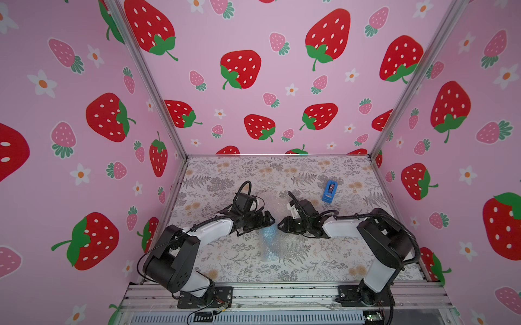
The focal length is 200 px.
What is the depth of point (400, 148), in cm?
102.9
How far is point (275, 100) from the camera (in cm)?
100.1
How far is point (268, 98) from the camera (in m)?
0.99
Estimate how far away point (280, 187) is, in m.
1.09
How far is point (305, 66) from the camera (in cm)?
87.6
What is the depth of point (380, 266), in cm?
55.3
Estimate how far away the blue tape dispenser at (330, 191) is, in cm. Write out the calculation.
Actual size ≈ 12.8 cm
Endpoints: (326, 202), (334, 180)
Apparent size = √((334 − 326)² + (202 − 180)²) = 23 px
Distance from the camera = focal length × actual size / apparent size = 200 × 12.8 / 23 = 111.3 cm
